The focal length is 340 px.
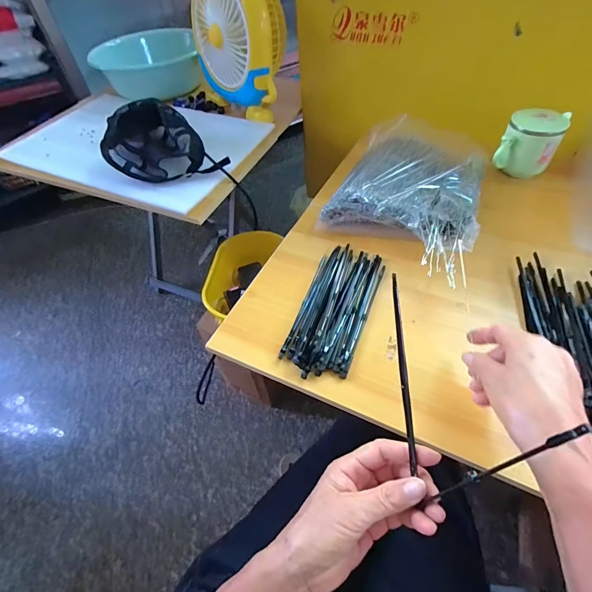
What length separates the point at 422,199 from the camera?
0.473 meters

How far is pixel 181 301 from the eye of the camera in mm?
1129

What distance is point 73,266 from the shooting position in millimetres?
1307

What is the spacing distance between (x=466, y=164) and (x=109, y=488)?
989mm

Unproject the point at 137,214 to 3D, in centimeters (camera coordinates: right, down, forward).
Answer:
(-66.1, -34.0, 142.6)

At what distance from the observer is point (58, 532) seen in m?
0.741

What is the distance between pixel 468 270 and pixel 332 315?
194 millimetres

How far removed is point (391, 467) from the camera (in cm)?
29.8

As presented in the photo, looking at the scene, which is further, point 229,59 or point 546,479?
point 229,59

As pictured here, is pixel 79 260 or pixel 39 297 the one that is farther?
pixel 79 260

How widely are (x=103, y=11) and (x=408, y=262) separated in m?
1.533

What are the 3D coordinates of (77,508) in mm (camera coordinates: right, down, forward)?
(-491, 479, 771)

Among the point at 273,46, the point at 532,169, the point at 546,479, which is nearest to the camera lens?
the point at 546,479

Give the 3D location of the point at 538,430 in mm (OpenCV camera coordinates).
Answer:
(161, 90, 228)

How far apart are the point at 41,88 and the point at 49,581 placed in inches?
61.14

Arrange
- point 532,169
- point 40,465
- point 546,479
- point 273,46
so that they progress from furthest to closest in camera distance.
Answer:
point 40,465, point 273,46, point 532,169, point 546,479

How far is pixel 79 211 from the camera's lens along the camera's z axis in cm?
151.9

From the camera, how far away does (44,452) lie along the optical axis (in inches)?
33.59

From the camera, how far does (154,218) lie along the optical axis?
107.1cm

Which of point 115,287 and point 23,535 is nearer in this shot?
point 23,535

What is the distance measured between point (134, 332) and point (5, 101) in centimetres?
97.7

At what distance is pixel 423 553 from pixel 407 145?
1.822ft

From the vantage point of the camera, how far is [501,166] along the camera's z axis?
1.833 feet
